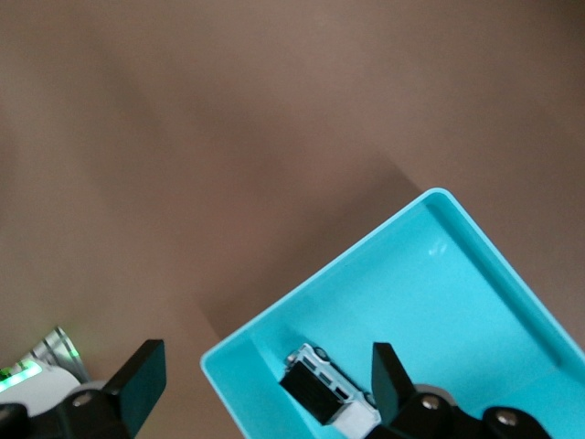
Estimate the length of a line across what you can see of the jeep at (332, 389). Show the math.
Actual size: about 6.1 cm
Endpoints: (310, 414), (346, 376)
Size in the image = sqrt((346 - 310)^2 + (414 - 376)^2) = 52 px
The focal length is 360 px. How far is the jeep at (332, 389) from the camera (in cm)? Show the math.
Depth = focal length * actual size / size in the image = 360 * 6.1 / 52 = 42.2 cm
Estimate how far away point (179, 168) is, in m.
0.513
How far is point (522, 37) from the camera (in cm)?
37.2
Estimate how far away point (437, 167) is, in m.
0.404
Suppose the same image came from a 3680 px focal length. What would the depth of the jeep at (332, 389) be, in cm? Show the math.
Depth = focal length * actual size / size in the image = 3680 * 6.1 / 52 = 431.7 cm
